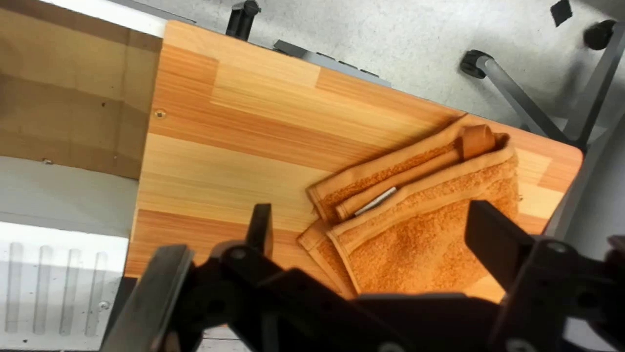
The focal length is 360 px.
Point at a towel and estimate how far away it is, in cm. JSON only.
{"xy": [402, 253], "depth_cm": 32.0}
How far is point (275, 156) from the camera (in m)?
0.273
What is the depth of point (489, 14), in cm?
89.3
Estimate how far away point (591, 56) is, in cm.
101.7
